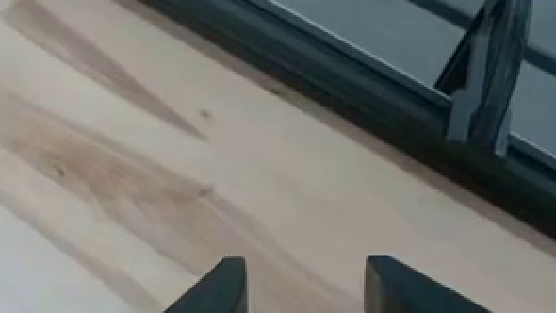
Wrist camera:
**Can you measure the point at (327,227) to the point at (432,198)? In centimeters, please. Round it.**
About 5cm, straight-line.

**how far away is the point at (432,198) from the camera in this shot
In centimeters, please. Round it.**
Estimated at 24cm.

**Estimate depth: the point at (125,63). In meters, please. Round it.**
Its depth is about 0.25m.

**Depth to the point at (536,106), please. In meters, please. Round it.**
About 1.59m.

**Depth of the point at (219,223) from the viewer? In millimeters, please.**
Roughly 214mm.

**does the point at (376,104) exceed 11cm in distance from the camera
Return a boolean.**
true

